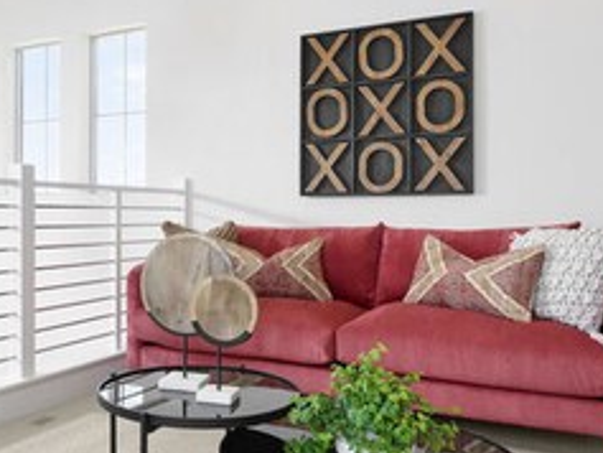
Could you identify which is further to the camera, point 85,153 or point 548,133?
point 85,153

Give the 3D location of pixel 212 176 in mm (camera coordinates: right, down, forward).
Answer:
(-610, -338, 4615)

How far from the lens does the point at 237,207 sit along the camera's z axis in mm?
4537

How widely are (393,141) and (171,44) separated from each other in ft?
5.54

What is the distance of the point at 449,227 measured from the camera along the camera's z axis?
403 centimetres

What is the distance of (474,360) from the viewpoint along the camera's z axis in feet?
9.57

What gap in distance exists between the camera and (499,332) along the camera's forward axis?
2953 mm

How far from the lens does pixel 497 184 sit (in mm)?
3923

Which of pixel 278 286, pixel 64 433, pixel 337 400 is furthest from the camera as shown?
pixel 278 286

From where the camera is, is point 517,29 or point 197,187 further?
point 197,187

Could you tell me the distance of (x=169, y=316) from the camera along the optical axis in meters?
2.34

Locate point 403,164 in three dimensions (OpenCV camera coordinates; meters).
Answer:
(0.53, -0.37, 4.08)

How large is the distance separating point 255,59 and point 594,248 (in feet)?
7.48

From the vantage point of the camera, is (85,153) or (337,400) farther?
(85,153)

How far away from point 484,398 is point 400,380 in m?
1.18

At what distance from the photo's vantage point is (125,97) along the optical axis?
197 inches

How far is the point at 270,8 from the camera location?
14.4ft

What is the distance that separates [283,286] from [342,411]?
1863 millimetres

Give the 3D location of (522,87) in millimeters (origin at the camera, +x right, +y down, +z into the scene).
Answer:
(1109, -737, 3849)

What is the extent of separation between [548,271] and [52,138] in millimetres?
3786

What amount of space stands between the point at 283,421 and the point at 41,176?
13.0 feet

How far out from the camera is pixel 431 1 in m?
4.00

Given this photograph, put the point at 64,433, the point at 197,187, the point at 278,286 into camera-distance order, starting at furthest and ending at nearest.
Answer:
the point at 197,187, the point at 278,286, the point at 64,433
